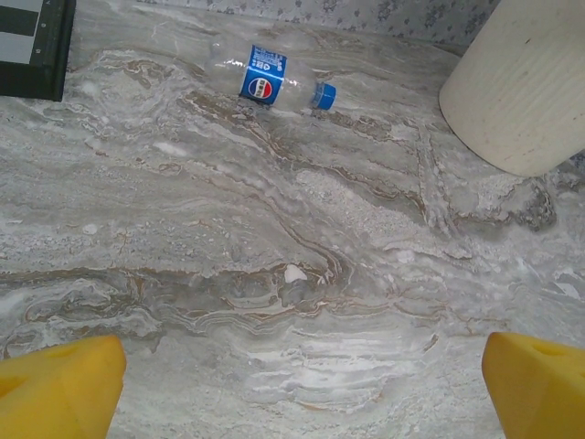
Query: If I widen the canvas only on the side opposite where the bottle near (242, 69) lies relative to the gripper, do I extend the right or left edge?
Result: right
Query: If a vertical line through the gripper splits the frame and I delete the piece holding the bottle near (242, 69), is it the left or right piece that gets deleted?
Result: left
